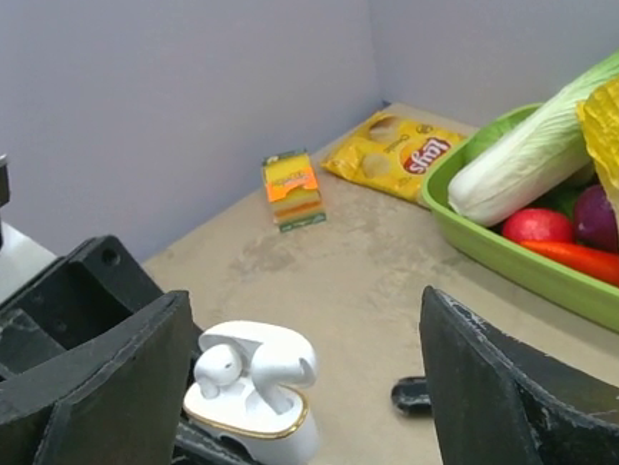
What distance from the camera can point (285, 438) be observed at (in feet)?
0.654

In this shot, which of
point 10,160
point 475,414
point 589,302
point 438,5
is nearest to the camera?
point 475,414

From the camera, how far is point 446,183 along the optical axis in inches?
27.67

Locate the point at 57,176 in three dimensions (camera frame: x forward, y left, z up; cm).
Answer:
(72.7, 32.7, 7.2)

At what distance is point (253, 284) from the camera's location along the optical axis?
2.410 ft

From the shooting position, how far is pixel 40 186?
717 mm

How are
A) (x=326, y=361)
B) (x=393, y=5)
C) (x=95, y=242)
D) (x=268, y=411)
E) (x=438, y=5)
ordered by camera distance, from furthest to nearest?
(x=393, y=5)
(x=438, y=5)
(x=326, y=361)
(x=95, y=242)
(x=268, y=411)

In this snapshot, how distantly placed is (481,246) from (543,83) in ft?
0.965

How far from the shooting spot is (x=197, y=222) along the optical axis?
2.925ft

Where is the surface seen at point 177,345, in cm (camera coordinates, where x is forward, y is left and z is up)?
(13.1, 3.1, -2.6)

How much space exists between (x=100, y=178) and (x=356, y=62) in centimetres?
48.2

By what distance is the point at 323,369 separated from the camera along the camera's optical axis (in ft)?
1.986

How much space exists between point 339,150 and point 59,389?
82.6cm

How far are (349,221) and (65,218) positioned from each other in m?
0.387

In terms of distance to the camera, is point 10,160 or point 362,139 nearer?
point 10,160

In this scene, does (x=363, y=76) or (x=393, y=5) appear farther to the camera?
(x=363, y=76)

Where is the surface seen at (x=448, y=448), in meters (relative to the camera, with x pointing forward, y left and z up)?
(0.118, -0.029, -0.045)

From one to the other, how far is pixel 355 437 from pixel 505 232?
27.0cm

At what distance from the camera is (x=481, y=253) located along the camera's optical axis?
64.7cm

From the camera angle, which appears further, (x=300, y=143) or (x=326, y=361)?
(x=300, y=143)

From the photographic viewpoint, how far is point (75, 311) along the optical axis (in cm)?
23.9

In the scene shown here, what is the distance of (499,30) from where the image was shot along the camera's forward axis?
781 mm

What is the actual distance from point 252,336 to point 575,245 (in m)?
0.455
